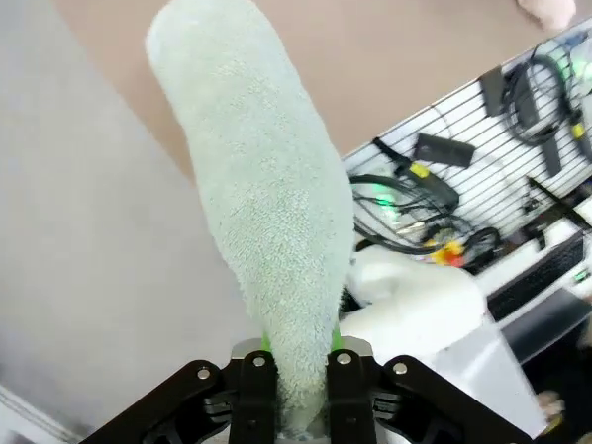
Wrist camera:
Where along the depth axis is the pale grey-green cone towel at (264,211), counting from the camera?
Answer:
12.6 centimetres
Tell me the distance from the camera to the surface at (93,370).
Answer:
216.1 centimetres
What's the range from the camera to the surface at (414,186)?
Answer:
75.4 centimetres
